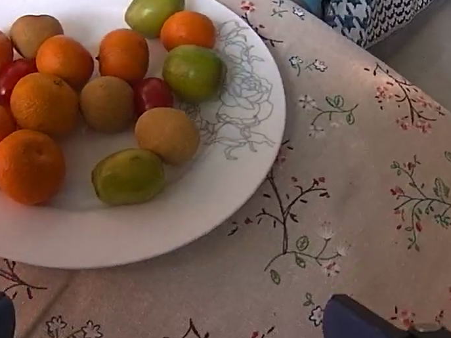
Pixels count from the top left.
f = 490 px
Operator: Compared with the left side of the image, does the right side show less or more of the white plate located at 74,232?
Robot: less
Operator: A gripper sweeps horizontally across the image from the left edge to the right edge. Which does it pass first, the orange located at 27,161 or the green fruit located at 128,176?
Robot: the orange
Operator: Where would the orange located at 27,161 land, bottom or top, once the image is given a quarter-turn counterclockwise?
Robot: bottom
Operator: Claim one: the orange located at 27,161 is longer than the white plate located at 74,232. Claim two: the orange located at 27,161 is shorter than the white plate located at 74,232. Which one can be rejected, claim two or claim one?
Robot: claim one
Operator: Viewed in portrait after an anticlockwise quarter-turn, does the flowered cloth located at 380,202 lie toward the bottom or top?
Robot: top
